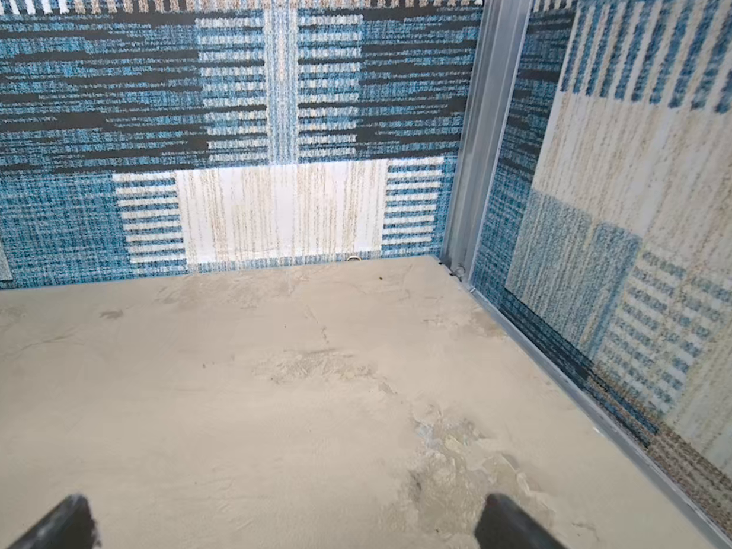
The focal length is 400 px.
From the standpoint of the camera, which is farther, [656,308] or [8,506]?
[656,308]

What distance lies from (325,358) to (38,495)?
21.9cm

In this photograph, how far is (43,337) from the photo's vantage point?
319mm

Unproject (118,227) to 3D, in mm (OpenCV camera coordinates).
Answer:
(-296, -54, 435)

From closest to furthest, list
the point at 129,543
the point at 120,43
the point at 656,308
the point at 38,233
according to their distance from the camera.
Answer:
the point at 129,543
the point at 656,308
the point at 120,43
the point at 38,233

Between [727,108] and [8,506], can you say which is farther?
[727,108]

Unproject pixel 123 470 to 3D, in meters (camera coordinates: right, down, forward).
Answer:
(-0.153, 0.116, 0.224)

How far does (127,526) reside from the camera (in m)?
0.197

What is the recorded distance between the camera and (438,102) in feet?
1.629

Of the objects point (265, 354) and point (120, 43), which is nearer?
point (265, 354)

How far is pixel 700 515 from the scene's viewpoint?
32.4 centimetres

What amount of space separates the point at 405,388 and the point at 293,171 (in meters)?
0.278

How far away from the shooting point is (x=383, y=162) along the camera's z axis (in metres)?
0.506

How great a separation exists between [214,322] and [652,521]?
0.333m

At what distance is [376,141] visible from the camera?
49.4 centimetres

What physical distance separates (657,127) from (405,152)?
0.779ft

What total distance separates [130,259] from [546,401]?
0.454 meters

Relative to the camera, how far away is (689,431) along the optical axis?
0.330 m

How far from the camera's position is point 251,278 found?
0.443 meters

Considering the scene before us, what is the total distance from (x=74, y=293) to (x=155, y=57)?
0.249m

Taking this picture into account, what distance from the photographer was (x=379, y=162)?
1.656 ft

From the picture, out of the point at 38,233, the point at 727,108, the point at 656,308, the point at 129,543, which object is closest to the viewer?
the point at 129,543

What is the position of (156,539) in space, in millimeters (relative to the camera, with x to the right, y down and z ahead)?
(-114, 136, 195)
